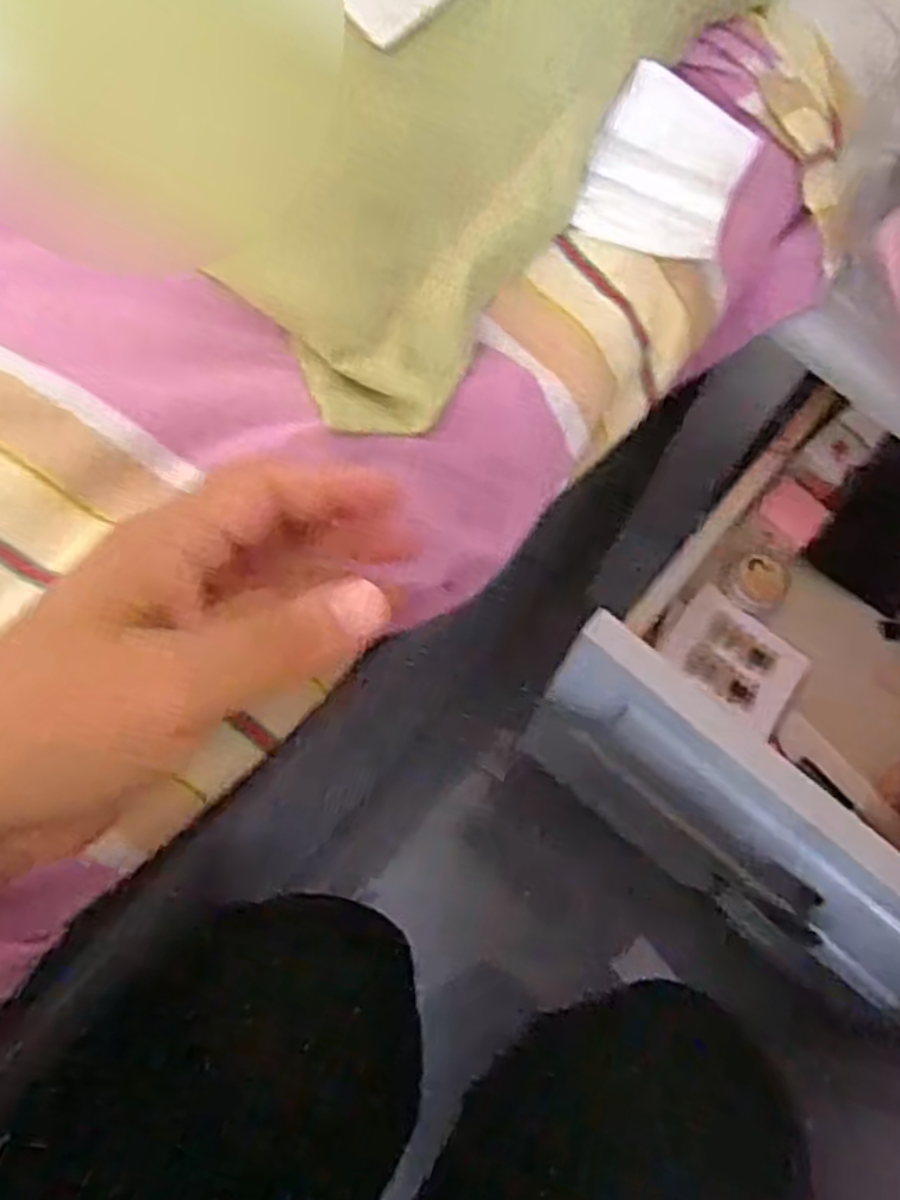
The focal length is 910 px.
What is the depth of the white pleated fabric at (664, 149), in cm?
40.7
